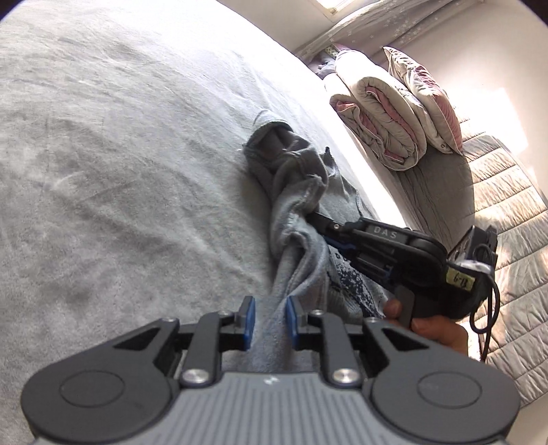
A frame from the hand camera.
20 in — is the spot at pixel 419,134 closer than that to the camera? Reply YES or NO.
NO

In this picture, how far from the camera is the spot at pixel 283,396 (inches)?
2 in

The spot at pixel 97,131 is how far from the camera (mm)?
145 mm

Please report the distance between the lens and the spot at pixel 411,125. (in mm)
910 mm

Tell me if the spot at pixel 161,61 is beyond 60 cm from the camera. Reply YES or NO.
NO

